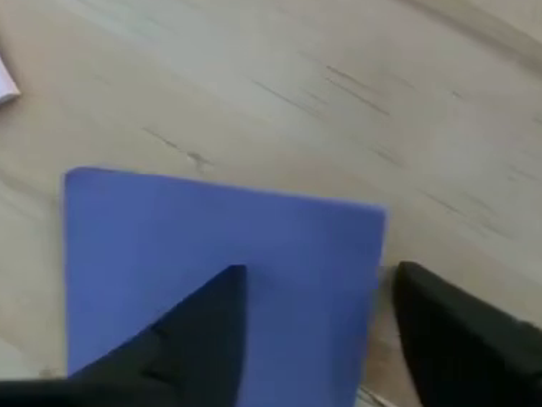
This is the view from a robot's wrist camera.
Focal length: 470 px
Which is further off, pixel (x=12, y=324) or pixel (x=457, y=259)?
=> pixel (x=12, y=324)
distance camera pixel (x=377, y=222)
Measure in millimetres.
=> 102 mm
Quick check: how far is pixel (x=12, y=324) from pixel (x=502, y=150)? Measure in millimetres.
=> 126 mm
Tell me the distance between the camera and pixel (x=329, y=350). Measure in millimetres.
=> 108 mm
Find the depth of pixel (x=502, y=150). Measure in millimetres.
=> 96 mm
How far is pixel (x=475, y=248) from me, looking through this camera? Measure in millimetres.
=> 100 mm
